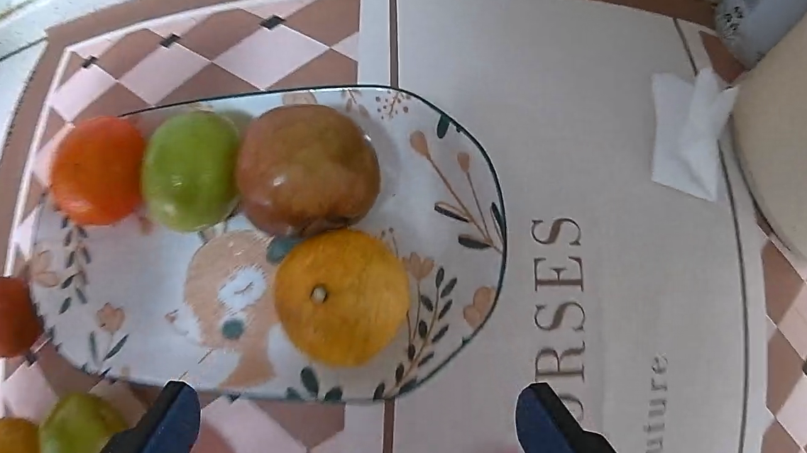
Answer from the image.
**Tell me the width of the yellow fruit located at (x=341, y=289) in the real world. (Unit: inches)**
2.1 inches

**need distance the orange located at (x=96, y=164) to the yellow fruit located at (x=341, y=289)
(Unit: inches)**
5.9 inches

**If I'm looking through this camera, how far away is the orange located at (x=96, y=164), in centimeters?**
19.7 centimeters

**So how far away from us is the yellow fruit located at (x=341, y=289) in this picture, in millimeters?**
162 millimeters

